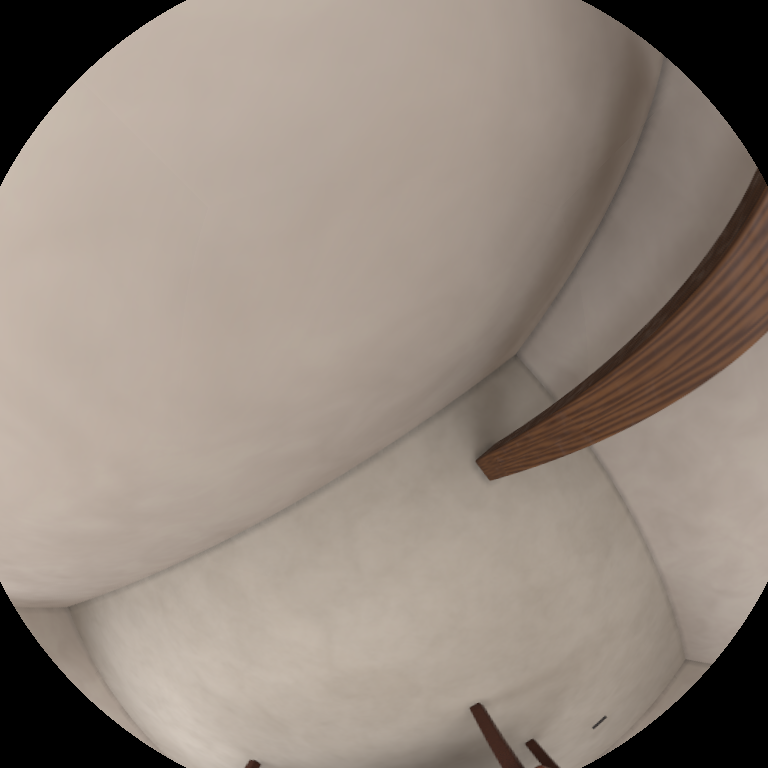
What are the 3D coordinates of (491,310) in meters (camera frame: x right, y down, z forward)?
(0.303, -0.207, 0.673)

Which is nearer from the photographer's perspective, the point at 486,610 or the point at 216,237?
the point at 216,237

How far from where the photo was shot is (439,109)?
15.3cm

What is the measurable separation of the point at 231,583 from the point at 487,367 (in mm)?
1793

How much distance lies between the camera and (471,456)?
49.76 inches

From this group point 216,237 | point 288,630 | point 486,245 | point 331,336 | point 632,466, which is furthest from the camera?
point 632,466

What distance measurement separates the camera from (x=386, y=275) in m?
0.335

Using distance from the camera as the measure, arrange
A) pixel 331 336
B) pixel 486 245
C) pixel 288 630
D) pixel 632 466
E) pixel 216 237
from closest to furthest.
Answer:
1. pixel 216 237
2. pixel 331 336
3. pixel 486 245
4. pixel 288 630
5. pixel 632 466

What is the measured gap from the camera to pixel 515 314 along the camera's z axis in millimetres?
850

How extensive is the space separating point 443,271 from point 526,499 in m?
1.279

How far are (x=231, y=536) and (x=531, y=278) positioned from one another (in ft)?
5.615

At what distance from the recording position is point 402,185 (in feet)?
0.736

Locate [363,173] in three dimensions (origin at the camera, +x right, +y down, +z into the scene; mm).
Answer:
(-20, -201, 192)

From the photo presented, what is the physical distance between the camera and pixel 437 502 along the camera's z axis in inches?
45.74

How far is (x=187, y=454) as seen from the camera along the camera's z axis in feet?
1.163

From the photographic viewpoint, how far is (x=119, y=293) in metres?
0.129

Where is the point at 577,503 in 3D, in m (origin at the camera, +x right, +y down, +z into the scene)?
(1.127, 0.696, 1.110)

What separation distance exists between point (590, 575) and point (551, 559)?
377mm

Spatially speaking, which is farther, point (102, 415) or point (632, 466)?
point (632, 466)

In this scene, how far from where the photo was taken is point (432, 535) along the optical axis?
1088mm

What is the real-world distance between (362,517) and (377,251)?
1.162 metres

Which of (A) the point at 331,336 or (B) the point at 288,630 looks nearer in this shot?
(A) the point at 331,336

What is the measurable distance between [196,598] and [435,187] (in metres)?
1.926
